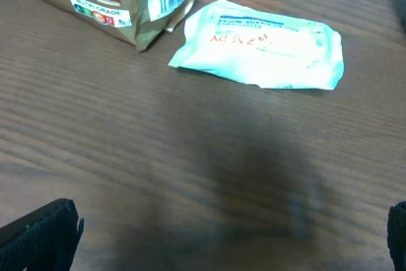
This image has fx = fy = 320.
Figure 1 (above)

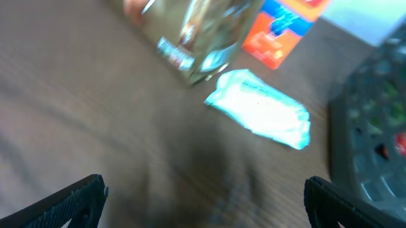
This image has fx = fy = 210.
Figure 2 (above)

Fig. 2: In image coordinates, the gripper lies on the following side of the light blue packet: left.
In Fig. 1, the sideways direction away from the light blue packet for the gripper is left.
